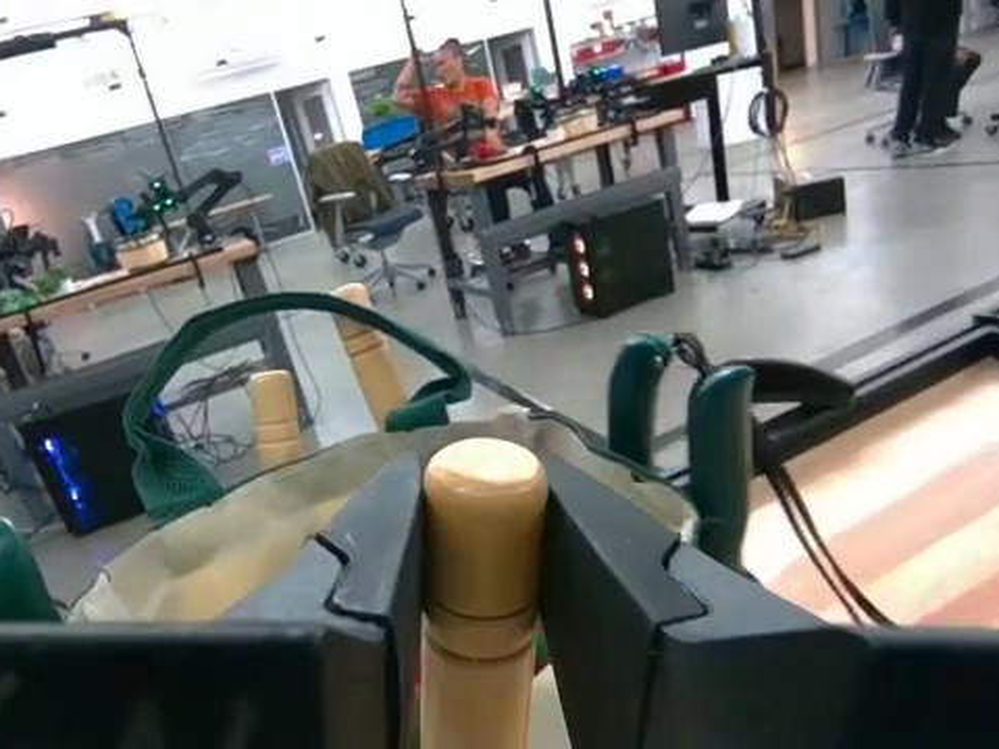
L/R offset from the gripper to the bag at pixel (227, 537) (cm; positive means right) = -8
fingertip approach offset of the bag (cm) = 10
Vertical end effector aim correction toward the wooden handle at pixel (485, 481) (wrist cam) = up
vertical gripper jog to the bag in wrist frame (cm; use signs: + is up) = -7
